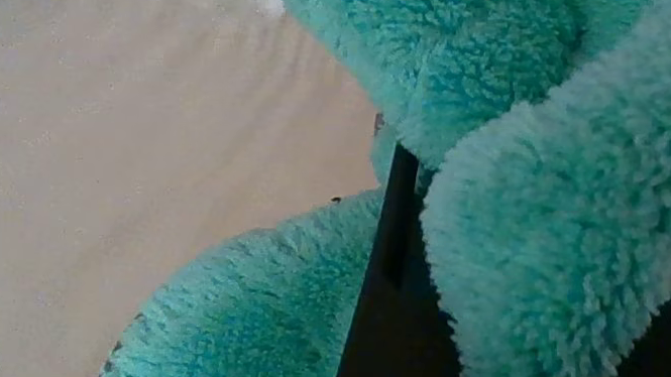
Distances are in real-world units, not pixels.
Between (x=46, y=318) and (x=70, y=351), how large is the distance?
0.013m

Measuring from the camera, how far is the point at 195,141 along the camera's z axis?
261 mm

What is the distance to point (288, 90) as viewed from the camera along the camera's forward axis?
283 millimetres

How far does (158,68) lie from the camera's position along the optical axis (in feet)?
0.928

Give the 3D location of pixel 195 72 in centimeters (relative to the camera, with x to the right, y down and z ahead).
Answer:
(-5.8, -5.0, 28.4)

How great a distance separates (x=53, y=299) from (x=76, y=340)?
1.6 cm

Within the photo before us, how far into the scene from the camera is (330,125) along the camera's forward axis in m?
0.274

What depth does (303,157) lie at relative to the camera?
10.29 inches

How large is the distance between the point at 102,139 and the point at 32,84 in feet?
0.132

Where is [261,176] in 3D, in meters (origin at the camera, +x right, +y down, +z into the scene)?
(-0.027, -0.005, 0.254)

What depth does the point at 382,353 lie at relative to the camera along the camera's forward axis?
72 mm

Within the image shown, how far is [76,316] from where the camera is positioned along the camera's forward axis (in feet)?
0.704

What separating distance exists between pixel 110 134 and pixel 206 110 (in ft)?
0.119

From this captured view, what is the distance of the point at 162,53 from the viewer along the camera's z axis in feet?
0.945

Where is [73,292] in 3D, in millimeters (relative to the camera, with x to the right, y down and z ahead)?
(-79, 31, 219)

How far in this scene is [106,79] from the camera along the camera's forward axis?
27.5cm

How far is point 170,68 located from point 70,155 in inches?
2.23
